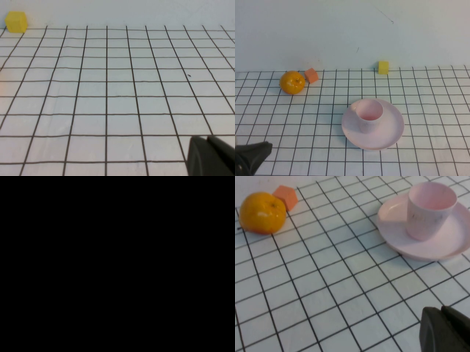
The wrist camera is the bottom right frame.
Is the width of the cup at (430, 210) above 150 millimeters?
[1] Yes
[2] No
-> 2
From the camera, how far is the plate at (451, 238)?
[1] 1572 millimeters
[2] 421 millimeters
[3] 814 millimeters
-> 2
